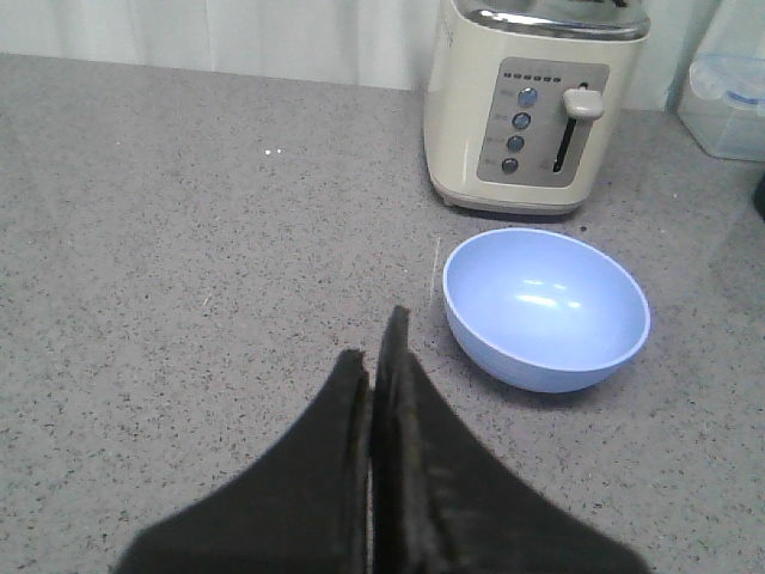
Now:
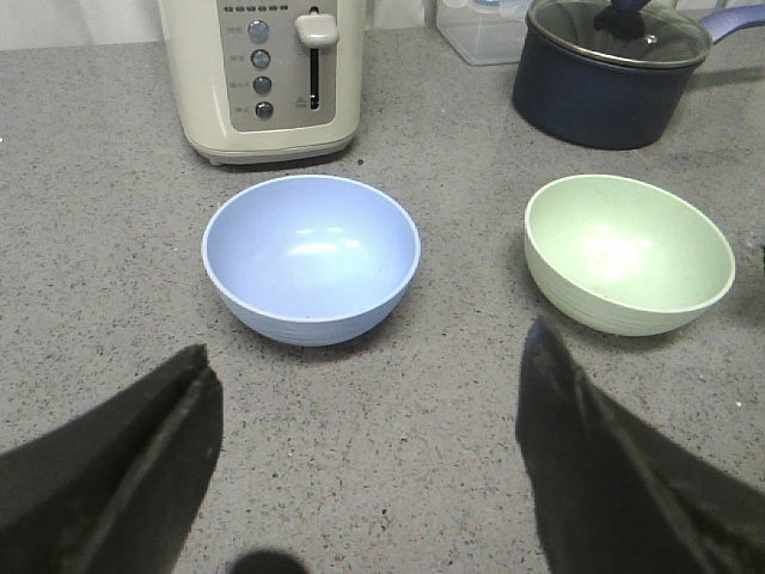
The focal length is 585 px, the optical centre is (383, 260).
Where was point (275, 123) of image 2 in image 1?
[515, 179]
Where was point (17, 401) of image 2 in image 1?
[267, 364]
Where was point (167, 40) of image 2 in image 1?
[434, 91]
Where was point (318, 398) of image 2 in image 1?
[518, 439]
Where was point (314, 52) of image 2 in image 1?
[572, 122]
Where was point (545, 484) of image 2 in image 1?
on the gripper
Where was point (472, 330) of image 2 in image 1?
[684, 420]
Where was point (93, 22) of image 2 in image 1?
[365, 66]
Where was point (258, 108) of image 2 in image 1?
[505, 163]
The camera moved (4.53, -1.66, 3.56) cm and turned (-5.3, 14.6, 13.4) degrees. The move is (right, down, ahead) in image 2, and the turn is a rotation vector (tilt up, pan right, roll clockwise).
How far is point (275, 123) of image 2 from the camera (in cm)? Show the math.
Same point in image 1: (515, 179)
Lens distortion: small
Without the rotation = (515, 179) rotated by (5.3, -14.6, -13.4) degrees = (337, 114)
Disparity in x = 337 - 275 = 62 px
Pixels from centre = 337 - 383 = -46 px
Depth = (focal length * move right - pixels from centre * move ahead) / disparity = (585 * 4.53 - (-46) * 3.56) / 62 = (2650.05 - (-163.76)) / 62 = 2813.81 / 62 = 45.4 cm
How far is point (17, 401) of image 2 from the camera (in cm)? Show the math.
Same point in image 1: (267, 364)
Lens distortion: small
Without the rotation = (267, 364) rotated by (5.3, -14.6, -13.4) degrees = (128, 359)
Disparity in x = 128 - 17 = 111 px
Pixels from centre = 128 - 383 = -255 px
Depth = (focal length * move right - pixels from centre * move ahead) / disparity = (585 * 4.53 - (-255) * 3.56) / 111 = (2650.05 - (-907.8)) / 111 = 3557.85 / 111 = 32.1 cm
